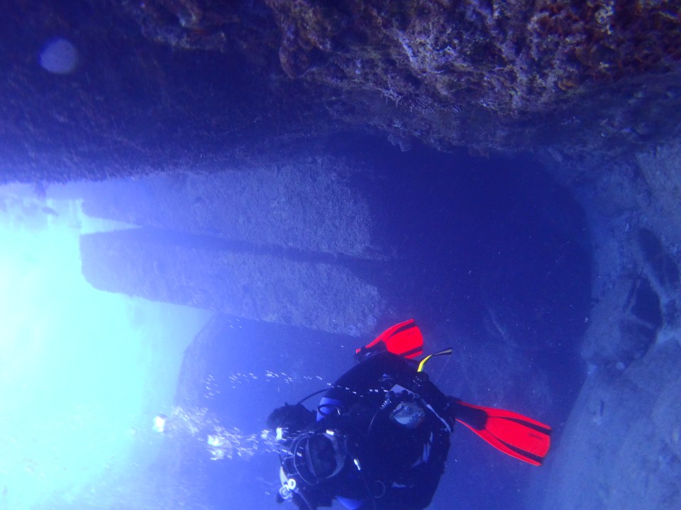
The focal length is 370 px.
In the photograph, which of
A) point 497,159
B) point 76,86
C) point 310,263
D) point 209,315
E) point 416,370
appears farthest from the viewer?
point 209,315

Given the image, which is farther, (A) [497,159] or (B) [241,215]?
(B) [241,215]

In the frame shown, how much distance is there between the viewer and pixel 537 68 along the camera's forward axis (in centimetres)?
187

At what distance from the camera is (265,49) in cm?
246

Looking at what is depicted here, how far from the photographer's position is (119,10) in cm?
214

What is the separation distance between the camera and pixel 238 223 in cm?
546

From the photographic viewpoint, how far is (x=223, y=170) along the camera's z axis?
15.4 ft

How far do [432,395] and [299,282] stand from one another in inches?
115

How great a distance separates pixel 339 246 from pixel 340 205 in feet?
1.85

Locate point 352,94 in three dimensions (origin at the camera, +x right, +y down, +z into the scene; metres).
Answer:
(0.10, -1.31, 2.99)

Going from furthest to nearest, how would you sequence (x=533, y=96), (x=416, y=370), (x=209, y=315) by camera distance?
(x=209, y=315)
(x=416, y=370)
(x=533, y=96)

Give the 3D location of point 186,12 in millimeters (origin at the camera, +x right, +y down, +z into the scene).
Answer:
(-829, -1311, 1981)

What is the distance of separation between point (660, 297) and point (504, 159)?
201 centimetres

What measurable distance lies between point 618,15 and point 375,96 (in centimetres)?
174

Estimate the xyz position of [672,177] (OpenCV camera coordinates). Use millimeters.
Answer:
(2716, -635, 3000)

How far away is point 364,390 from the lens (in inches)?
118

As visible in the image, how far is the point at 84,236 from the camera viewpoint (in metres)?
7.45

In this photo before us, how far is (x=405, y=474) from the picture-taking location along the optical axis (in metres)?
2.74

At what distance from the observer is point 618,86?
2.15m

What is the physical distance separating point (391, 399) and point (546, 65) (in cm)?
239

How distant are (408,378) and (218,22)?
111 inches

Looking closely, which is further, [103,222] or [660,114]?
[103,222]

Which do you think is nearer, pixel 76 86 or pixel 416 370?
pixel 76 86
